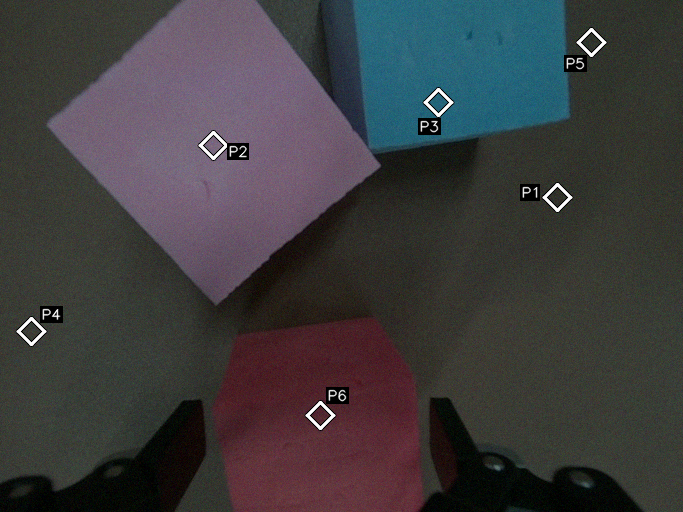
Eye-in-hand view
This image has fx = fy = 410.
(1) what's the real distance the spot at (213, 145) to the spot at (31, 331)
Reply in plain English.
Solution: The distance is about 5.0 inches.
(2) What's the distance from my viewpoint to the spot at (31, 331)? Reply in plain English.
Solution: Its depth is about 6.5 inches.
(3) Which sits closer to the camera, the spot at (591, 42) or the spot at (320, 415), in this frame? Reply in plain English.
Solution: The spot at (320, 415), I think.
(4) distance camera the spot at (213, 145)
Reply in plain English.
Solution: It's 4.1 inches away.
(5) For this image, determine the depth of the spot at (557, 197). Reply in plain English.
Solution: 7.2 inches.
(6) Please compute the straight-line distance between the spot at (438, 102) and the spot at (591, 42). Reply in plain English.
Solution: Just about 4.4 inches.
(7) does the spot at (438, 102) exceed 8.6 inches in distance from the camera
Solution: Nope
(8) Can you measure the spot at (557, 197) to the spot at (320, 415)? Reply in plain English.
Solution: About 5.5 inches apart.
